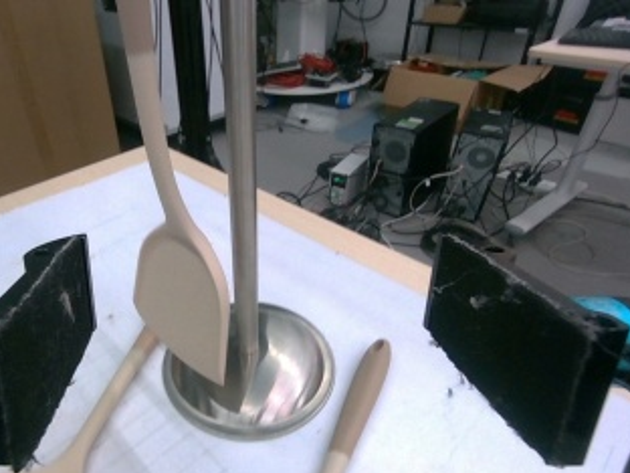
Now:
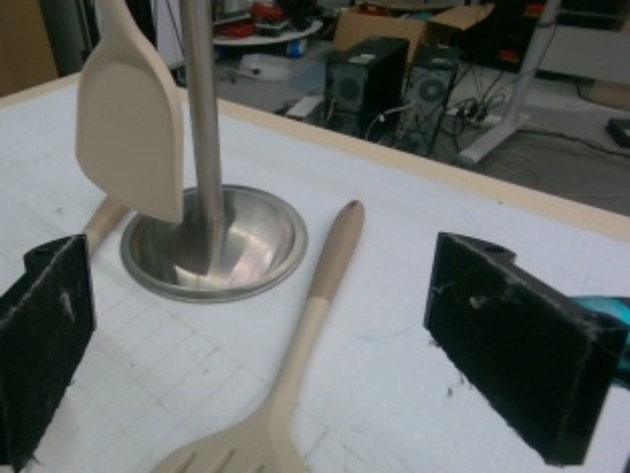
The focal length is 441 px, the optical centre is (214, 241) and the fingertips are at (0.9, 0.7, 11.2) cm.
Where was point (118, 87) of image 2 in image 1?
[169, 261]
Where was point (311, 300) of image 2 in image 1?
[332, 454]
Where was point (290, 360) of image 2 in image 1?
out of view
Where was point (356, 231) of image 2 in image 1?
[381, 376]
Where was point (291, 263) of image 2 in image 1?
[317, 404]
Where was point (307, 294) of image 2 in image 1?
[329, 444]
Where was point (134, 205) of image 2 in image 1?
[180, 353]
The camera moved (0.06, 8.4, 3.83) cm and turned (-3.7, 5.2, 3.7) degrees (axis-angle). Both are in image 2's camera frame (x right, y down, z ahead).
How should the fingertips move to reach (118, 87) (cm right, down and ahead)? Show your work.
In image 1: (169, 261)
Lens distortion: small
With the camera's turn undone = (169, 261) rotated by (3.7, -5.2, -3.7) degrees = (129, 237)
Parallax in y = 237 − 87 = 150 px
Pixels from centre = 237 − 241 = -4 px
Depth = (focal length × move down − pixels from centre × move ahead) ÷ parallax = (441 × 8.4 − (-4) × 3.83) ÷ 150 = (3704.4 − (-15.32)) ÷ 150 = 3719.72 ÷ 150 = 24.8 cm
Right of the camera = (x − centre x) × depth ÷ focal length = (118 − 214) × 24.8 ÷ 441 = -5.4 cm
Down from the camera = (y − centre y) × depth ÷ focal length = (87 − 241) × 24.8 ÷ 441 = -8.7 cm
Offset = (right, down, depth) − fingertips = (-5.4, -8.7, 24.8) − (0.9, 0.7, 11.2) = (-6.3, -9.4, 13.6) cm
Between the fingers? no
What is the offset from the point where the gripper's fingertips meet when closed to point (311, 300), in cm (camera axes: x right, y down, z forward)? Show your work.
In image 1: (332, 454)
Lens distortion: small
With the camera's turn undone = (332, 454) rotated by (3.7, -5.2, -3.7) degrees = (299, 410)
Parallax in y = 410 − 300 = 110 px
Pixels from centre = 410 − 241 = 169 px
Depth = (focal length × move down − pixels from centre × move ahead) ÷ parallax = (441 × 8.4 − 169 × 3.83) ÷ 110 = (3704.4 − 647.27) ÷ 110 = 3057.13 ÷ 110 = 27.8 cm
Right of the camera = (x − centre x) × depth ÷ focal length = (311 − 214) × 27.8 ÷ 441 = 6.1 cm
Down from the camera = (y − centre y) × depth ÷ focal length = (300 − 241) × 27.8 ÷ 441 = 3.7 cm
Offset = (right, down, depth) − fingertips = (6.1, 3.7, 27.8) − (0.9, 0.7, 11.2) = (5.2, 3.0, 16.6) cm
Between the fingers? no
